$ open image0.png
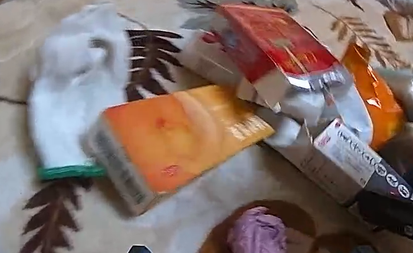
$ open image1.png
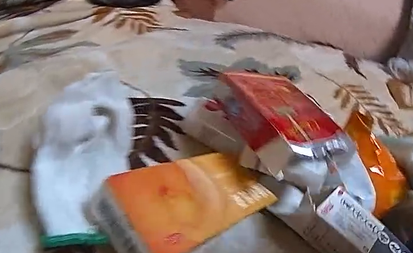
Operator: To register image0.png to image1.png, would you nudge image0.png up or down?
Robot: down
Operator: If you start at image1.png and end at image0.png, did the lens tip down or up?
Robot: down
